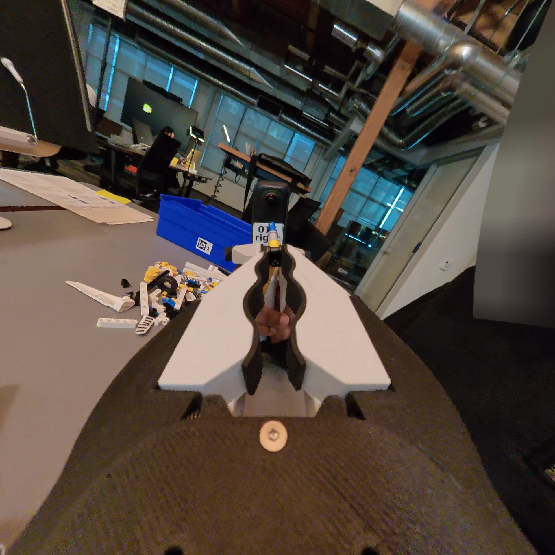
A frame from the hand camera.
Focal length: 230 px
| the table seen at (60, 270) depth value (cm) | 32 |
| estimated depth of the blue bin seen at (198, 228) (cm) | 57 |
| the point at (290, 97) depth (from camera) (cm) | 467 |
